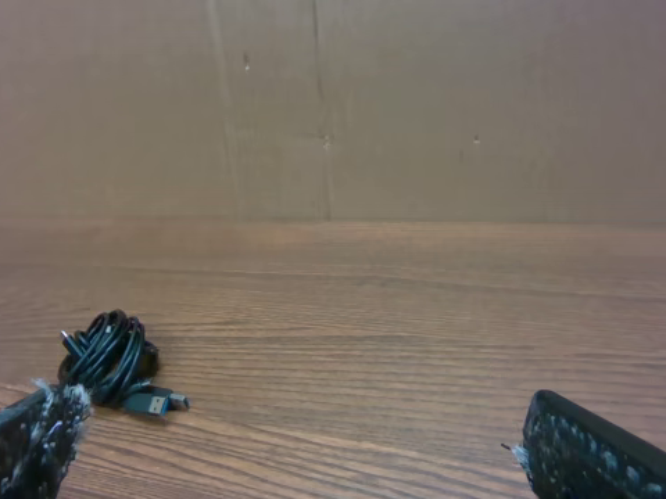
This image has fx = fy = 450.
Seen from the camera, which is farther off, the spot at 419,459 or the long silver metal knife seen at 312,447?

No long silver metal knife in view

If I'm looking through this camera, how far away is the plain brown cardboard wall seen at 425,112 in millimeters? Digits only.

565

